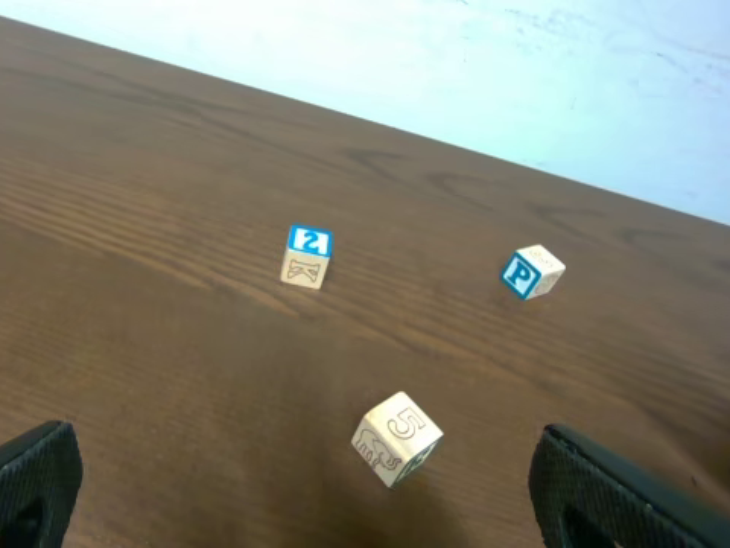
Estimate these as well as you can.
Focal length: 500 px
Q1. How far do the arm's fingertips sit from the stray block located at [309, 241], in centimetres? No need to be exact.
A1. Around 25 centimetres to the stray block located at [309, 241].

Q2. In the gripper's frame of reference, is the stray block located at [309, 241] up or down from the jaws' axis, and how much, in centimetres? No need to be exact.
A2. The gripper's vertical error to the stray block located at [309, 241], expressed in its own frame, is 5 centimetres down.

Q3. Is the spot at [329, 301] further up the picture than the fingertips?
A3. Yes.

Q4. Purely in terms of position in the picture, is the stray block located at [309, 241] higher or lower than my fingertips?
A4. The stray block located at [309, 241] is higher in the picture.

